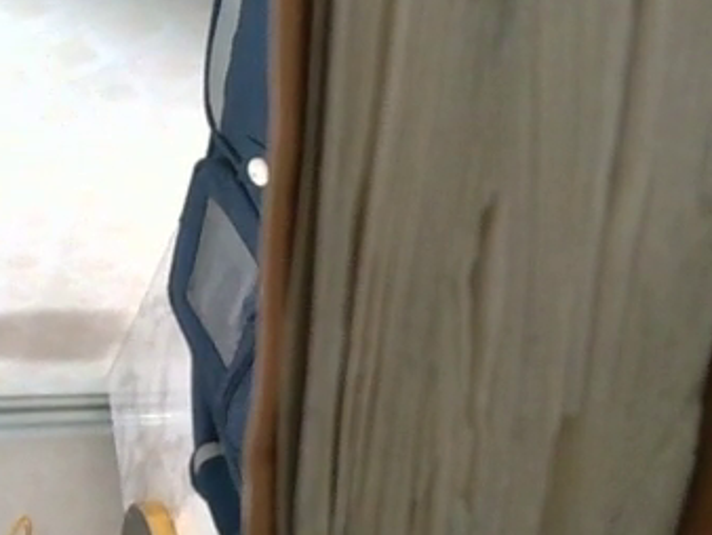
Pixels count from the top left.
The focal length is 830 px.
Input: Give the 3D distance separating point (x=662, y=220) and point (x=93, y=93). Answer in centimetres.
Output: 61.3 centimetres or so.
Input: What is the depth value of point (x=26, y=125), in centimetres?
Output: Around 62.8 centimetres.
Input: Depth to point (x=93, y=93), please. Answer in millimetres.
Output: Approximately 619 millimetres.
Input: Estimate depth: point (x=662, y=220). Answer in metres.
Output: Somewhere near 0.054 metres.
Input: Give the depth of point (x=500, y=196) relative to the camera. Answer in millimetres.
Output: Looks like 55 millimetres.
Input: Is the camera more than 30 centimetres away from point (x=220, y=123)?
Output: Yes
